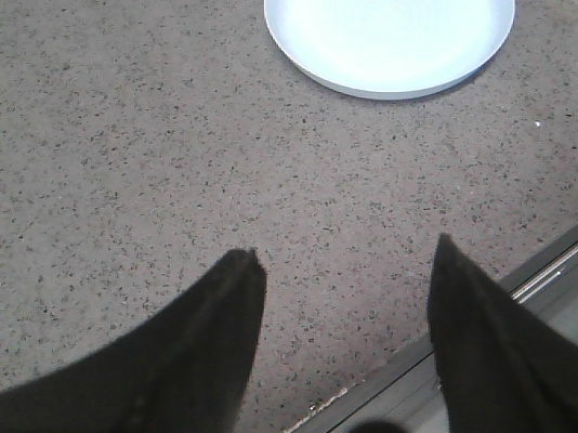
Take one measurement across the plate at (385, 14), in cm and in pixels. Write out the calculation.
Physical size ≈ 18.0 cm
Opposite edges: (265, 15), (513, 15)
Size in pixels = 513 - 265 = 248 px
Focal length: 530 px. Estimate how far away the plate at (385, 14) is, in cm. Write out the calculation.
Distance = focal length × physical size / size in pixels = 530 × 18.0 / 248 = 38.5 cm
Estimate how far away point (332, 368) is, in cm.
27.5
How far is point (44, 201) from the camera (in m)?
0.331
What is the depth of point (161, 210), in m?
0.326
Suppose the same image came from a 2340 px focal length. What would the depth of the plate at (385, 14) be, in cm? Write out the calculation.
Distance = focal length × physical size / size in pixels = 2340 × 18.0 / 248 = 169.8 cm
